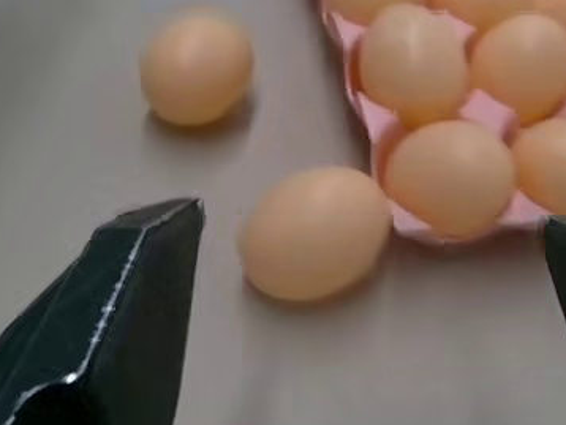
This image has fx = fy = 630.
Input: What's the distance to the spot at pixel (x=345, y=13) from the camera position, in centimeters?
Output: 25.9cm
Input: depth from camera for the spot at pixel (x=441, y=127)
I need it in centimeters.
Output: 20.9cm
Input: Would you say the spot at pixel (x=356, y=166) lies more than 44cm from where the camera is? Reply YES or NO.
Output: NO
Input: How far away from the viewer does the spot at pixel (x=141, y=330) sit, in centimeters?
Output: 7.1cm
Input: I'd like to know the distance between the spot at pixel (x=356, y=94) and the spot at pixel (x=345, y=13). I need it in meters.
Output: 0.046m
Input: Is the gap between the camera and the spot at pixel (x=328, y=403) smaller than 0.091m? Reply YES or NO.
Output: NO
